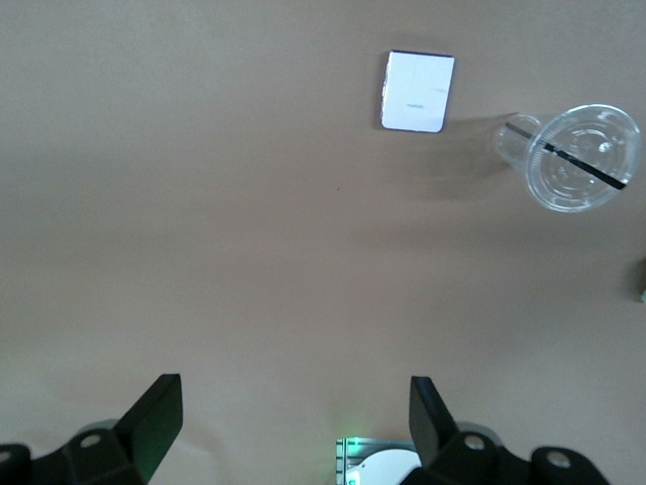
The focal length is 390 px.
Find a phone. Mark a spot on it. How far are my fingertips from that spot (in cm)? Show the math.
Where the fingertips would meet: pixel (299, 386), depth ≈ 16.4 cm
Phone: pixel (418, 93), depth ≈ 46.1 cm
Forward = object depth − fingertip depth = 46.1 − 16.4 = 29.7 cm
Right of the fingertips ≈ 12.1 cm
Down from the fingertips ≈ -23.8 cm
Straight-line distance = √(forward² + right² + down²) = √(29.7² + 12.1² + (-23.8)²) = 39.9 cm
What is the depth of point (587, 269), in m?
0.55
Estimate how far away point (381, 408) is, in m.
0.67
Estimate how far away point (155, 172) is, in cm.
52.4
